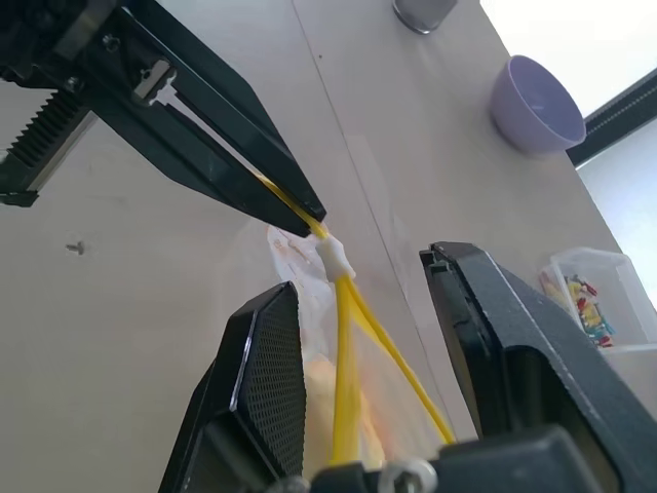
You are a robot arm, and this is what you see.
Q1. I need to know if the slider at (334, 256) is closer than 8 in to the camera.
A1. Yep

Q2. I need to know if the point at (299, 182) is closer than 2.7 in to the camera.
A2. Nope

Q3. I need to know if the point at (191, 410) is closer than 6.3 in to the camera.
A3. Yep

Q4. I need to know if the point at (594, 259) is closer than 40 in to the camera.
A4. Yep

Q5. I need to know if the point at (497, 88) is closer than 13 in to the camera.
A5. Nope

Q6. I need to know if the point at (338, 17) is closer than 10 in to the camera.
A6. Nope

